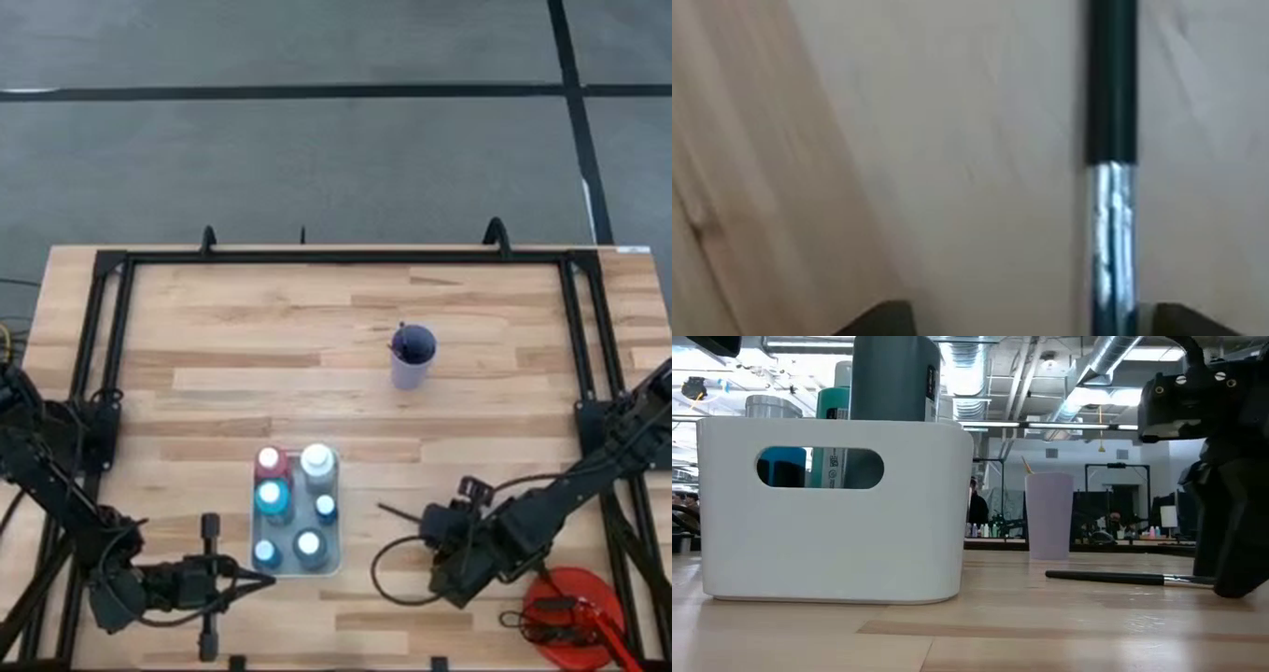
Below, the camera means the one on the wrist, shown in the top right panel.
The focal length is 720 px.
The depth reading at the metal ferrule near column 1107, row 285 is 9.3 centimetres.
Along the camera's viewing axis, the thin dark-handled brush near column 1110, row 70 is 9.5 centimetres out.
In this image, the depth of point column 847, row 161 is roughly 9.3 centimetres.
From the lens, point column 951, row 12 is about 9.5 centimetres away.
